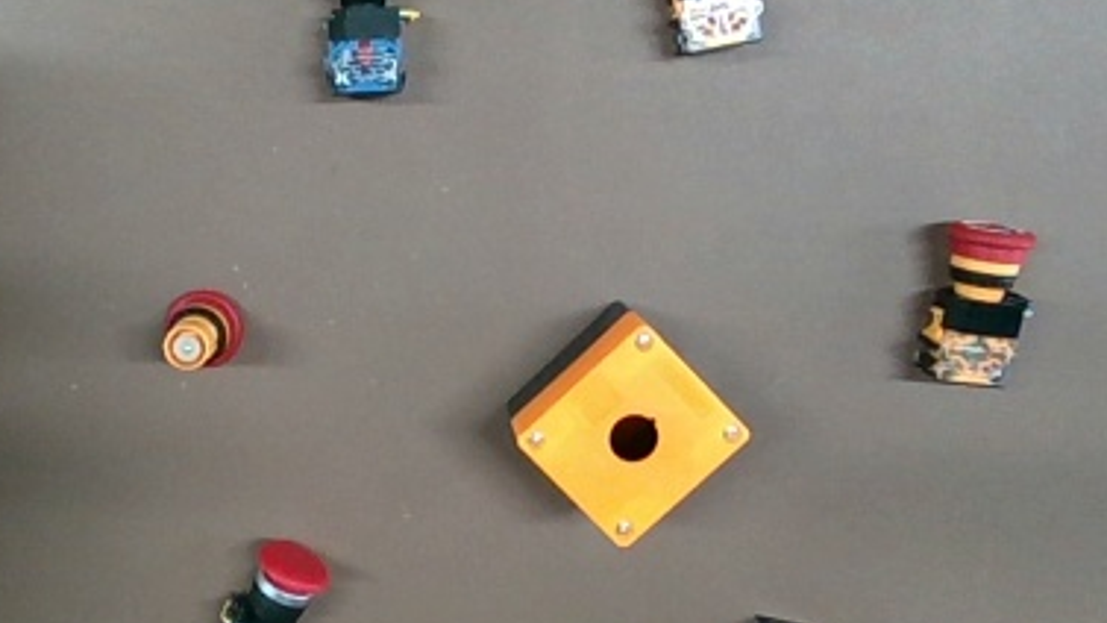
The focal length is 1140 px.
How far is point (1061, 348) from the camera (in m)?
0.552
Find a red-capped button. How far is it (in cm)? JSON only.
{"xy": [298, 568], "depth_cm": 55.7}
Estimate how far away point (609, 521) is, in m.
0.511
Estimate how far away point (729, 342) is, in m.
0.555
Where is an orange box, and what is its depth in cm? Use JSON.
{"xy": [618, 418], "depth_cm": 50.2}
